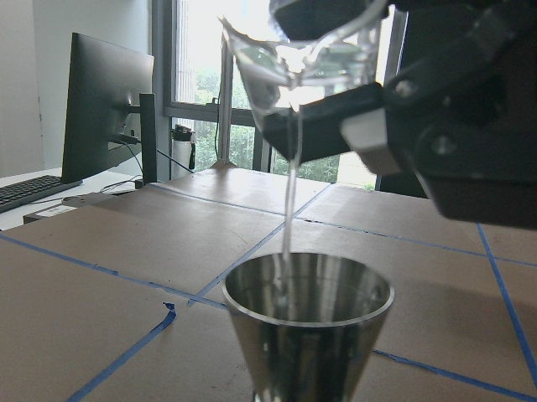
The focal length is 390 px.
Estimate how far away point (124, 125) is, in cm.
108.2
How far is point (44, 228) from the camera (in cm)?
69.5
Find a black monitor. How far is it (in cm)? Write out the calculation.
Pixel: (111, 100)
Opposite edges: (109, 43), (109, 167)
Apparent span = 167 - 43 = 124 px
Physical span ~ 31.1 cm
Depth = focal length * physical span / apparent span = 390 * 31.1 / 124 = 97.8 cm
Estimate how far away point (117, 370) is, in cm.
37.8
